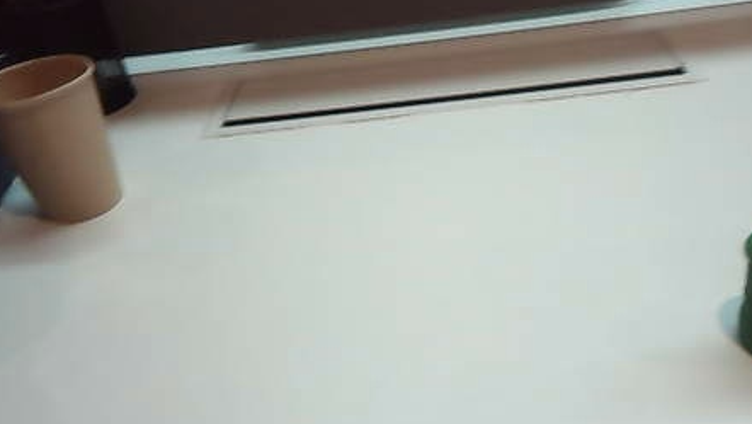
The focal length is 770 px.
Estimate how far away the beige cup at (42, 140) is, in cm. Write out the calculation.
Physical span ≈ 10.4 cm
Endpoints: (25, 63), (60, 219)
Apparent span = √((60 − 25)² + (219 − 63)²) = 160 px
Distance from the camera = focal length × physical span ÷ apparent span = 770 × 10.4 ÷ 160 = 50.0 cm
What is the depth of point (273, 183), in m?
0.535
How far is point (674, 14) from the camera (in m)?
0.718
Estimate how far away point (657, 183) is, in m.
0.481
